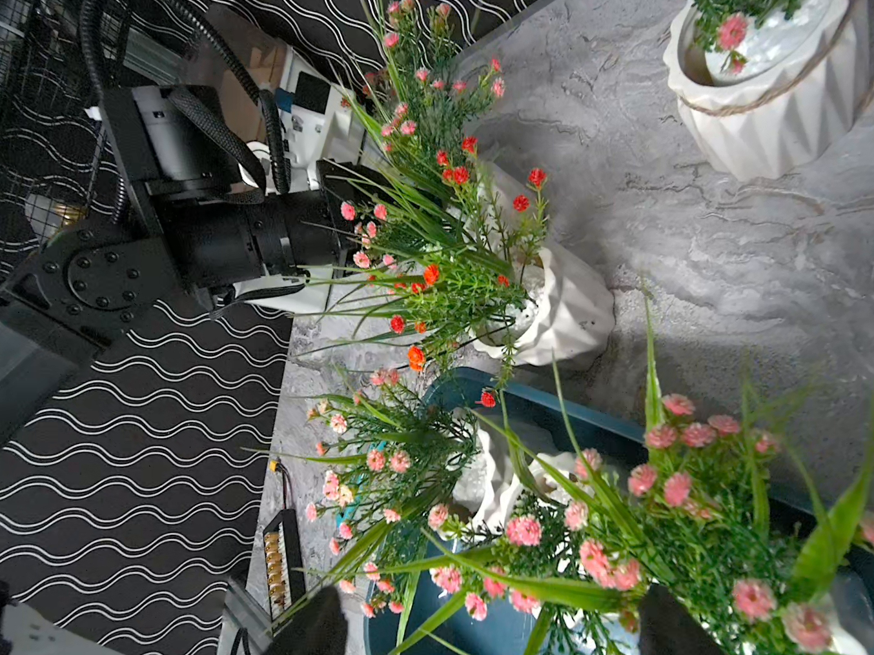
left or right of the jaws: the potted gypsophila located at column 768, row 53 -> right
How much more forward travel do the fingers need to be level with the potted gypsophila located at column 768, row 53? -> 0.195 meters
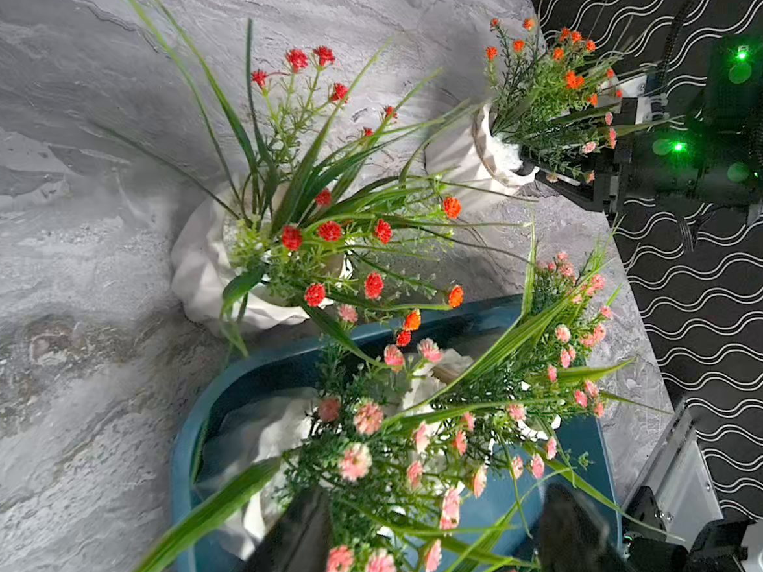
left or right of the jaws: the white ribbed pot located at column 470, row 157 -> right
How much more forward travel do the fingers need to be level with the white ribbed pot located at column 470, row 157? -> 0.355 meters
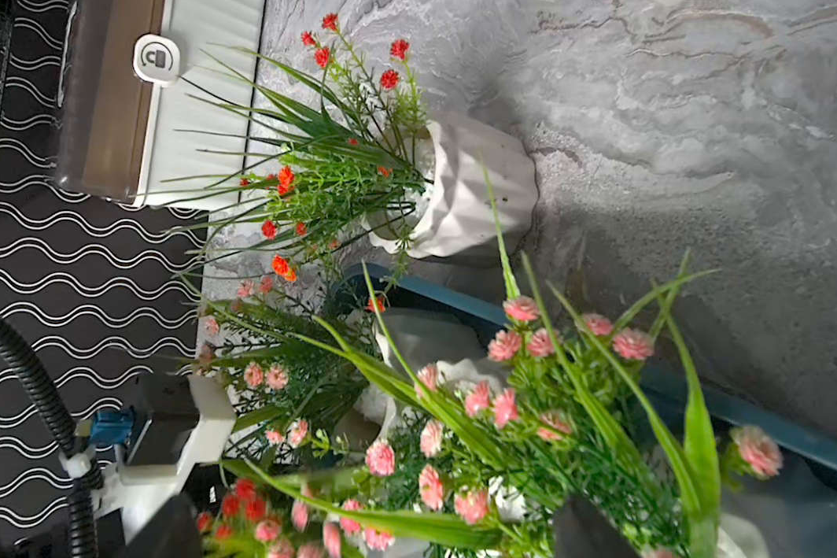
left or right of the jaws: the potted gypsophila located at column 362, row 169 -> left
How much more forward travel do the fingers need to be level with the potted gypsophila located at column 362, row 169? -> 0.187 meters
